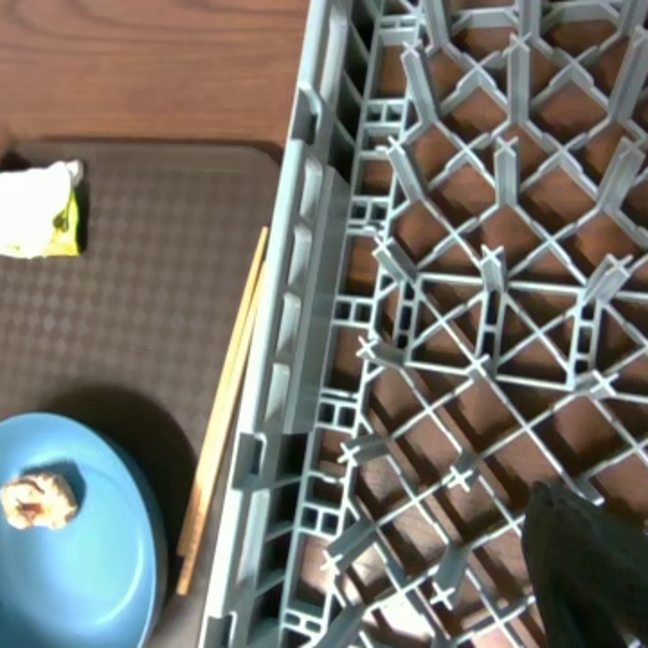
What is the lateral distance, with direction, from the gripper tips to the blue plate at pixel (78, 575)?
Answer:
Just about 143 millimetres left.
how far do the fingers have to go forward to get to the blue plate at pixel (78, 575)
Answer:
About 251 millimetres, forward only.
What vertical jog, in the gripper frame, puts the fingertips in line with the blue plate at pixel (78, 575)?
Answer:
Moving 290 millimetres down aligns it.
